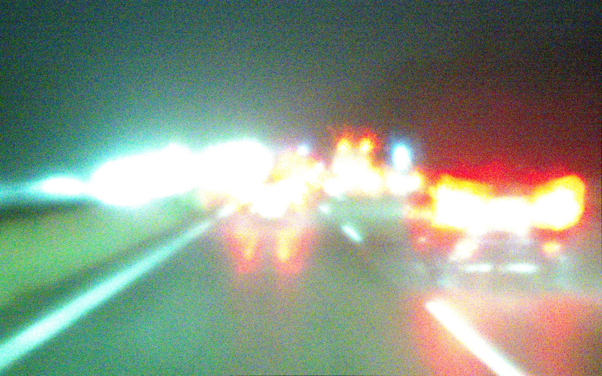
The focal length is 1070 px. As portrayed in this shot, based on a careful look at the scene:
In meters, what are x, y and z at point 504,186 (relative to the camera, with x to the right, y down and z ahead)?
(2.50, 0.03, 13.12)

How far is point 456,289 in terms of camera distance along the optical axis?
13142 mm

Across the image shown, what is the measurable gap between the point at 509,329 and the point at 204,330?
2.98 m

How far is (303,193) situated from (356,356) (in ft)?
64.7

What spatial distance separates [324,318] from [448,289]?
2.60 meters

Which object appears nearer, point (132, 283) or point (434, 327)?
point (434, 327)

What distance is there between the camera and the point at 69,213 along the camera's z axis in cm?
1652

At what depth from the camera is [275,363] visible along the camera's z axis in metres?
8.64

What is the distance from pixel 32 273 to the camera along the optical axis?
13.6m

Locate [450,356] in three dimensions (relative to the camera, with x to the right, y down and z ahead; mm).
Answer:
(1260, 1426, 8933)

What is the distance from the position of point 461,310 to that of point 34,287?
523 cm

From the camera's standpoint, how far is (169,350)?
9.26m

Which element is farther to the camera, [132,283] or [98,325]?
[132,283]

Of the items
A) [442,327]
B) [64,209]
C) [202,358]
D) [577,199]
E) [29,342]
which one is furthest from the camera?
[64,209]

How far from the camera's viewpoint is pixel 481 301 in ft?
42.2

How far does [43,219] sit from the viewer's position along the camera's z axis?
1501 cm

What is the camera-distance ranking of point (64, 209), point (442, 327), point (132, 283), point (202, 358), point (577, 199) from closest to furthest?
1. point (202, 358)
2. point (442, 327)
3. point (577, 199)
4. point (132, 283)
5. point (64, 209)

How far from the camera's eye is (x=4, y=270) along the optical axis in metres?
12.5

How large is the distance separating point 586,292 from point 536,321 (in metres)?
2.34

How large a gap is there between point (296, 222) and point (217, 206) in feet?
6.98

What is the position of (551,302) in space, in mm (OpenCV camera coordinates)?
(3121, 1449, 13270)

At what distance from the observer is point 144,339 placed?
10.1m
